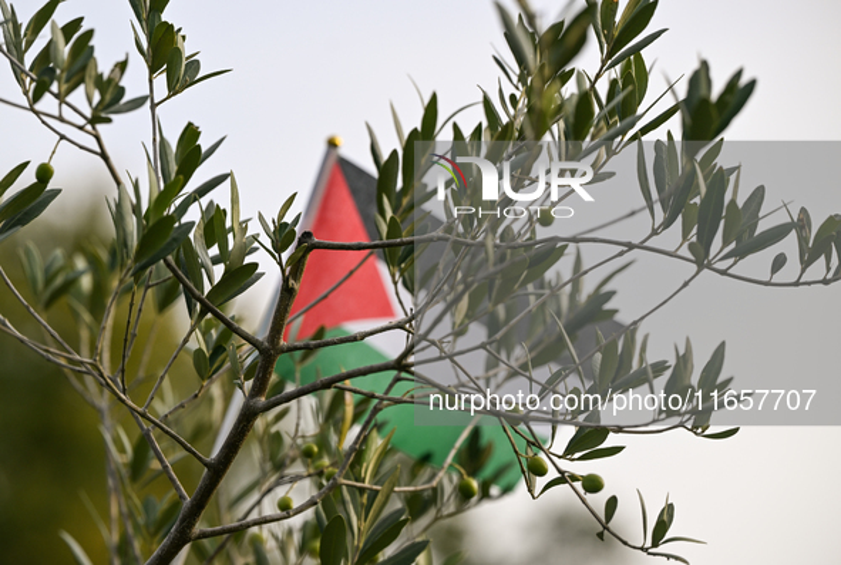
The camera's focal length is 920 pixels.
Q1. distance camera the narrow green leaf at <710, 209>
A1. around 539 mm

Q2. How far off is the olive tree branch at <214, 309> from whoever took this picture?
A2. around 558 mm

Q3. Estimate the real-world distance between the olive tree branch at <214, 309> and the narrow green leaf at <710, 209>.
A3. around 303 mm

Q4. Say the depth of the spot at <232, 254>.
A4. around 597 mm

